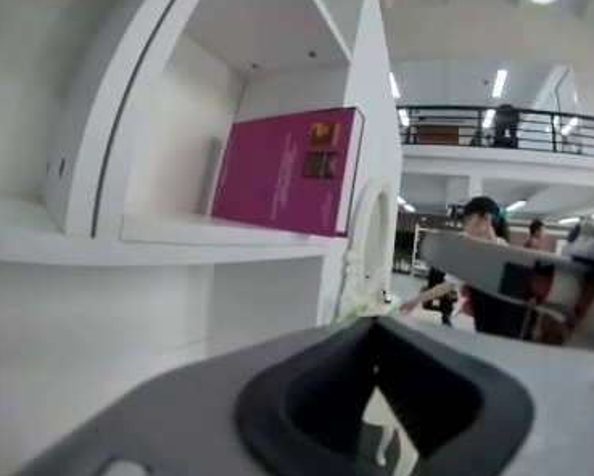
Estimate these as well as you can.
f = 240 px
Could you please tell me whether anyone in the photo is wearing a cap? Yes, a dark cap.
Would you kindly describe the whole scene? A magenta book leans inside a white shelf unit on the left, with part of a grey and black gripper in the foreground. To the right is a large, bright indoor space with people and equipment, and an upper level with a black railing runs along the back.
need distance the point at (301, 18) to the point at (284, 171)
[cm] ~21.6 cm
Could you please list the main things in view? Book, white shelves, oval mirror frame, people, balcony railing, gripper
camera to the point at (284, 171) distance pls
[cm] ~31.3 cm
